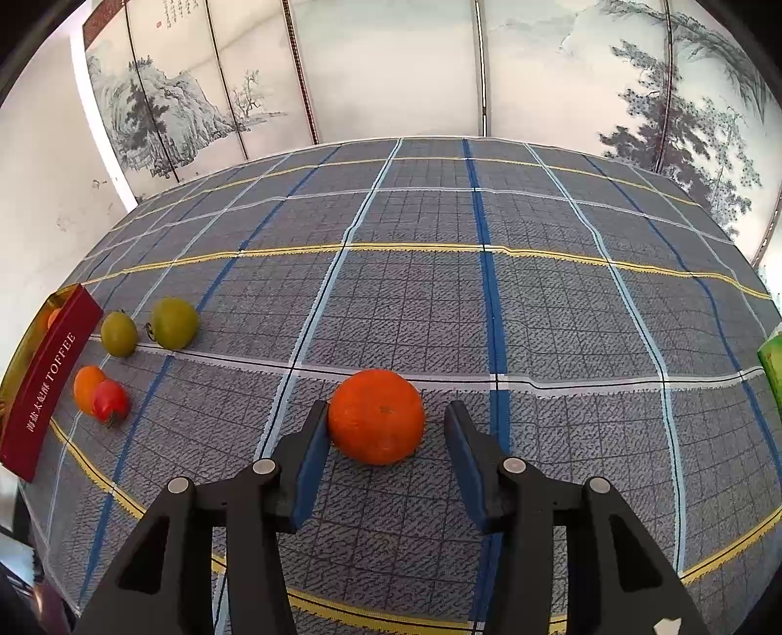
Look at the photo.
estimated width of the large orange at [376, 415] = 4 centimetres
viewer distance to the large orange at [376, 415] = 10 centimetres
